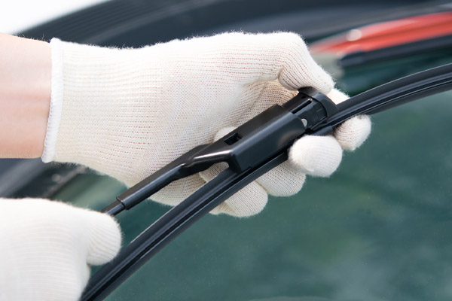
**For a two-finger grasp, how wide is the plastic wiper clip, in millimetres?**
For the plastic wiper clip, the width is 25 mm.

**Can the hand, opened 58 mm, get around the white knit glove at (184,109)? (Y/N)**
N.

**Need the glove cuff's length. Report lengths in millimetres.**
The span of the glove cuff along its longest direction is 74 mm.

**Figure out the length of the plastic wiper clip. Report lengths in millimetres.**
The real-world length of the plastic wiper clip comes to approximately 147 mm.

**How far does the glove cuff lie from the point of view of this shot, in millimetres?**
Seen from the camera, the glove cuff lies at a depth of 451 mm.

